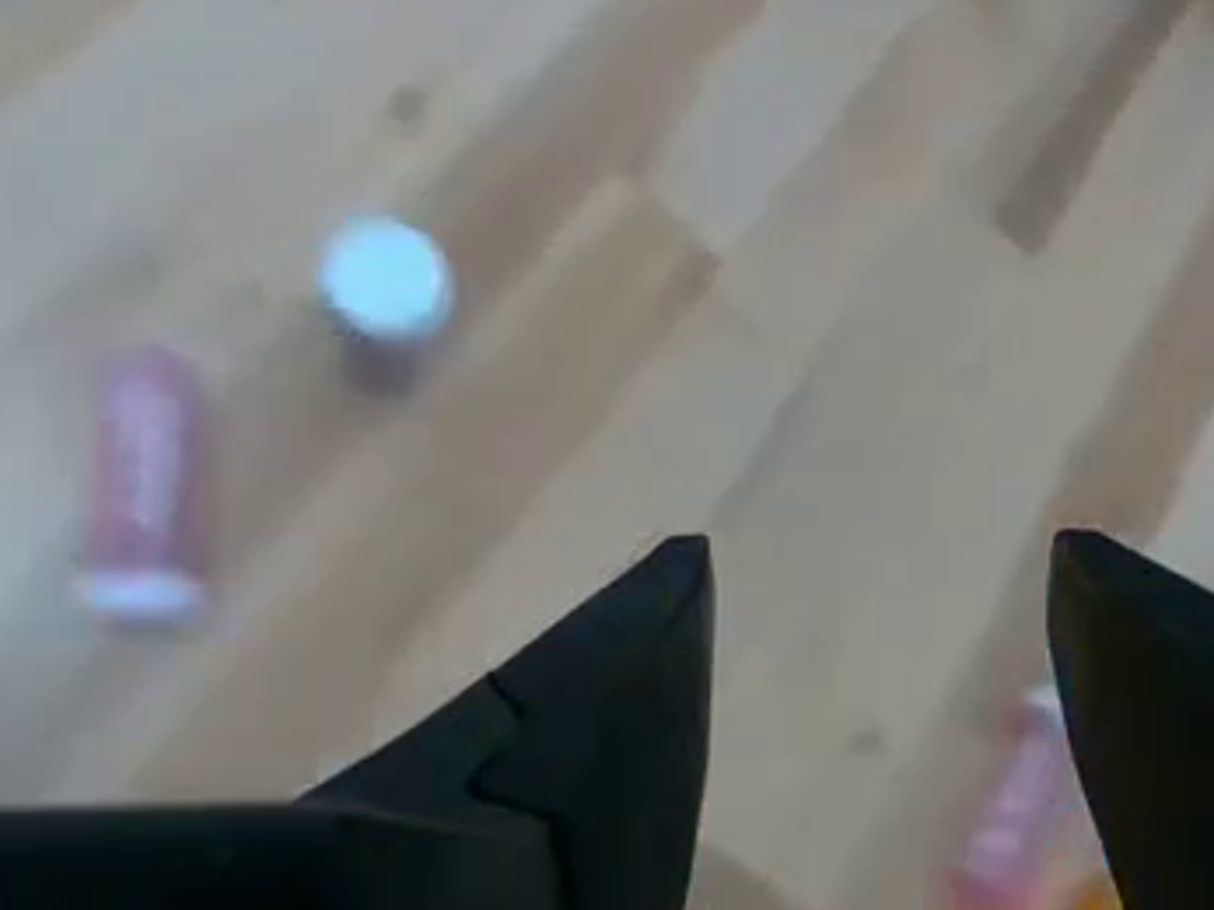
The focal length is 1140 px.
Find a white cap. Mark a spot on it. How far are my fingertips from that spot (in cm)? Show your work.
Where the fingertips would meet: pixel (882, 587), depth ≈ 11.0 cm
White cap: pixel (390, 285), depth ≈ 25.9 cm
Forward = object depth - fingertip depth = 25.9 - 11.0 = 14.9 cm
Right of the fingertips ≈ -9.9 cm
Down from the fingertips ≈ -4.3 cm
Straight-line distance = √(forward² + right² + down²) = √(14.9² + (-9.9)² + (-4.3)²) = 18.4 cm
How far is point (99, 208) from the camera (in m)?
0.297
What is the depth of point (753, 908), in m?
0.311
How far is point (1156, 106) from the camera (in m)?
0.453
